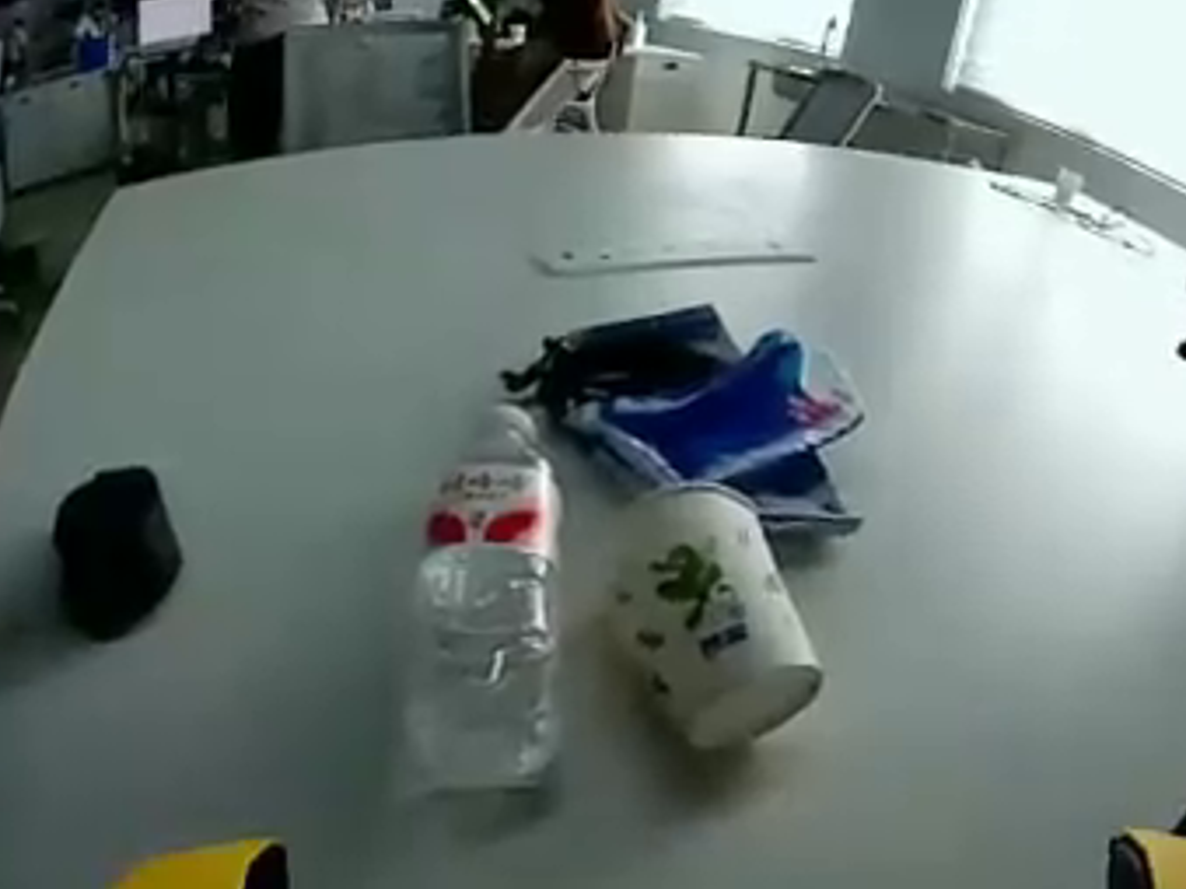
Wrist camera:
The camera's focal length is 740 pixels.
Query: Which side of the paper cup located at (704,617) is the inner side, facing the black computer mouse, in the image, right or left?
Result: Left.
Query: To slide the paper cup horizontally in the image until it touches the black computer mouse, which way does the paper cup move, left or right?
Result: Left.
